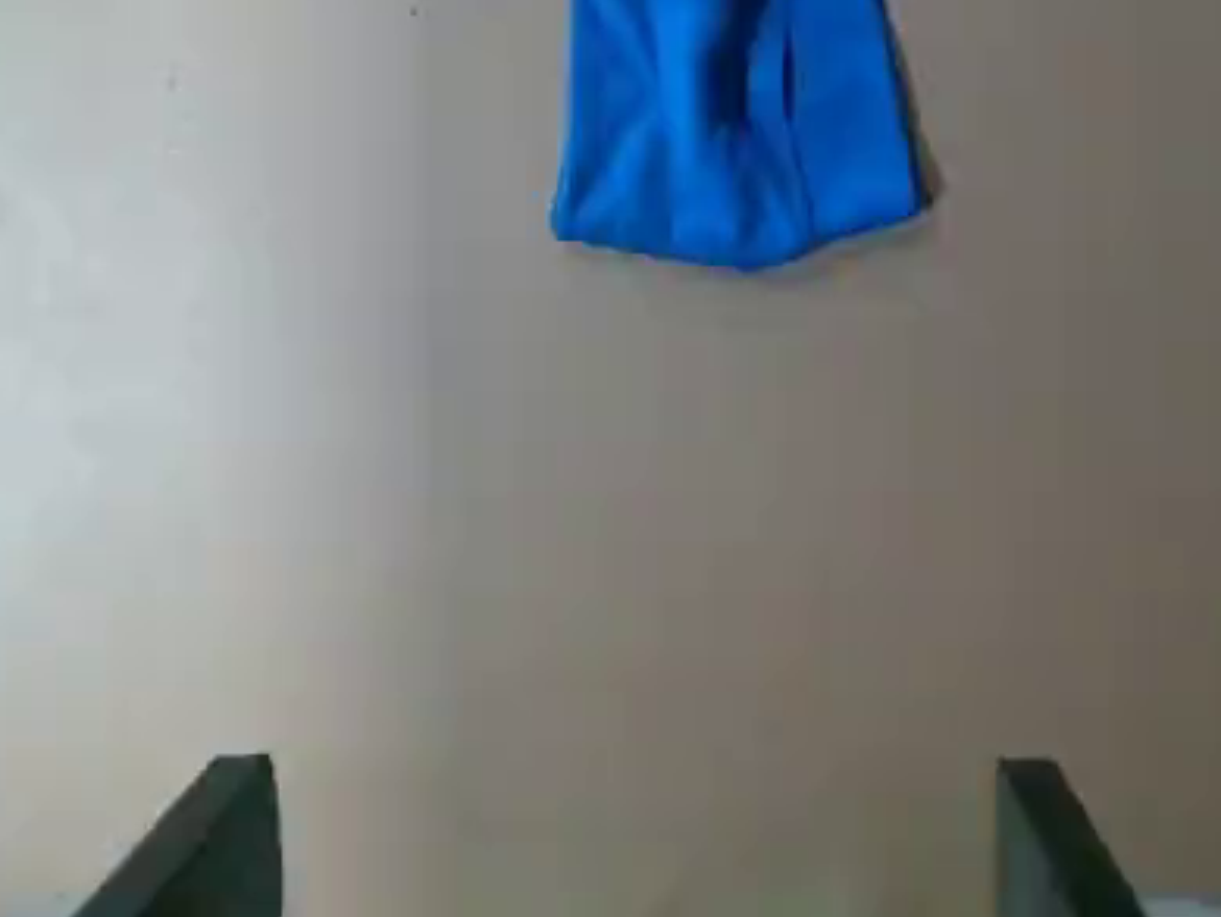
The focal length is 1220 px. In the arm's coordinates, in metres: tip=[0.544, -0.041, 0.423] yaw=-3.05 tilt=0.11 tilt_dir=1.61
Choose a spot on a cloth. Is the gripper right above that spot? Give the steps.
Cloth: pixel (740, 129)
Where the gripper would land: (699, 263)
Offset right in the image: about 0.019 m
Offset up in the image: about 0.060 m
Image right, in the arm's axes = (cos(yaw), sin(yaw)) = (cos(-3.05), sin(-3.05)) = (-0.996, -0.091)
Image up, in the arm's axes = (-sin(yaw), cos(yaw)) = (0.091, -0.996)
Move = offset right * image right + offset up * image up = 0.019 * (-0.996, -0.091) + 0.060 * (0.091, -0.996) = (-0.013, -0.061) m
New position = tip + move = (0.544, -0.041) + (-0.013, -0.061) = (0.531, -0.102) m
Distance to move = sqrt((-0.013)^2 + (-0.061)^2) = 0.062 m
Lined up (within 0.02 m)? 0.062 >= 0.02, so no
